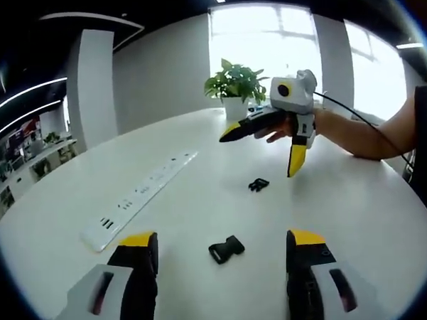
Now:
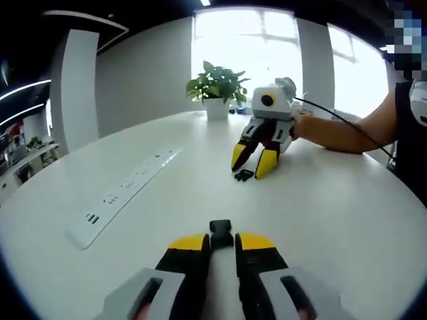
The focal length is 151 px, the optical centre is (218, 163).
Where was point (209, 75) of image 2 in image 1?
[227, 73]
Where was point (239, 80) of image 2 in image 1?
[257, 78]
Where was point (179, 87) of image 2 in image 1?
[197, 85]
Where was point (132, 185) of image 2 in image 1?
[147, 189]
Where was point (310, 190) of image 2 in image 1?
[328, 202]
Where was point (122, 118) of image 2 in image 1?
[141, 115]
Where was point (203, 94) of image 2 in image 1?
[222, 93]
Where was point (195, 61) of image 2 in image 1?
[213, 59]
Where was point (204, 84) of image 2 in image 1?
[223, 82]
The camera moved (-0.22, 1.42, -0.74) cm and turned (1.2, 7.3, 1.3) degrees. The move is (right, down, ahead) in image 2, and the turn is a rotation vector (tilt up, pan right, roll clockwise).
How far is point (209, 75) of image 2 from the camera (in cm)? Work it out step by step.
In image 1: (227, 73)
Lens distortion: too large to triangulate
Depth ≈ 78.6 cm
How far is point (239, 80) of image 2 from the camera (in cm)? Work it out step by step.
In image 1: (257, 78)
Lens distortion: too large to triangulate
Depth ≈ 84.3 cm
